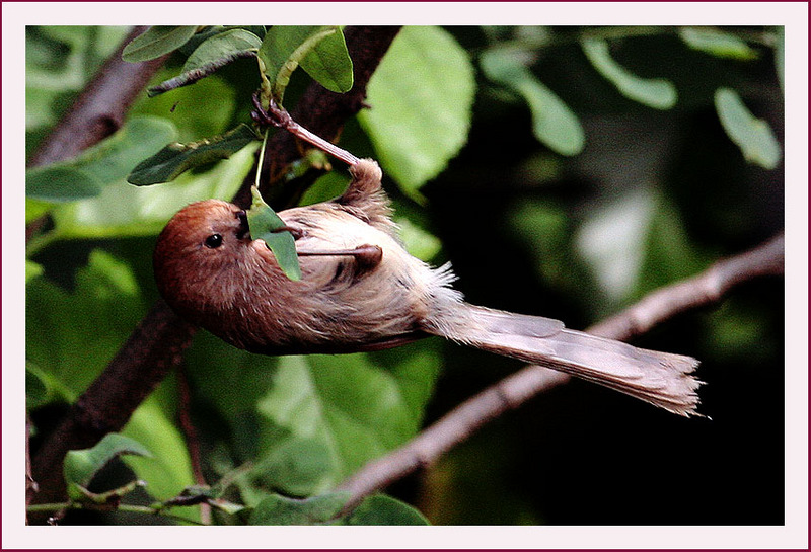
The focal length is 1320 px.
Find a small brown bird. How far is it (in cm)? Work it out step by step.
Location: (373, 294)
Edge pixels: (158, 241), (697, 383)
Size in pixels = √((697 − 158)² + (383 − 241)²) = 557 px
True size ≈ 11.2 cm
Depth = focal length × true size / size in pixels = 1320 × 11.2 / 557 = 26.5 cm
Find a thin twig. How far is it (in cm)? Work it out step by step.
Location: (548, 377)
Edge pixels: (336, 489), (783, 240)
Size in pixels = √((783 − 336)² + (489 − 240)²) = 512 px
True size ≈ 13.4 cm
Depth = focal length × true size / size in pixels = 1320 × 13.4 / 512 = 34.5 cm
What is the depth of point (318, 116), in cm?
28.8
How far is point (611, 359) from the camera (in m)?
0.26
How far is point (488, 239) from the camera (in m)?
0.48
